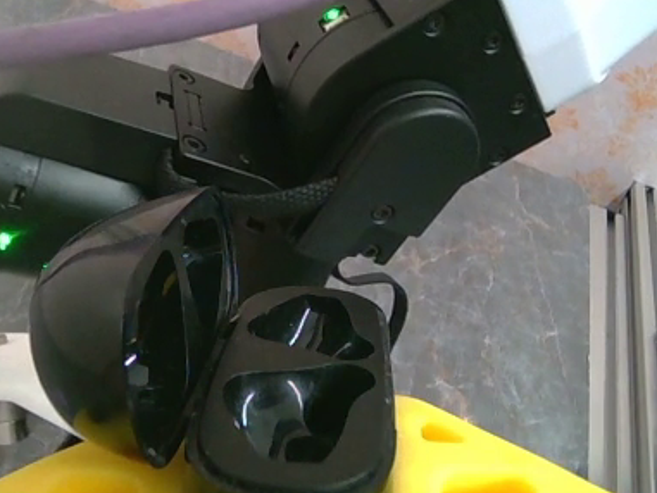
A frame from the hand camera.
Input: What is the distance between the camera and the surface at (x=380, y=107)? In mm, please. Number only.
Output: 164
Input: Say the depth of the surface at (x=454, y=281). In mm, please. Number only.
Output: 520
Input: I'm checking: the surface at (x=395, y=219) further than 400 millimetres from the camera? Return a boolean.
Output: False
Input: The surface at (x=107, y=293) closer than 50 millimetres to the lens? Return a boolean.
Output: False
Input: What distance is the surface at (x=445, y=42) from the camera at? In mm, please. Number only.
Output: 162
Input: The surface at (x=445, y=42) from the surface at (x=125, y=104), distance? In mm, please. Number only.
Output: 86
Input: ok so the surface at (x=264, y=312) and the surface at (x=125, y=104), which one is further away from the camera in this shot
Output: surface at (x=125, y=104)
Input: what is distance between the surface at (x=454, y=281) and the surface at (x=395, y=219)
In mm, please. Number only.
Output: 348
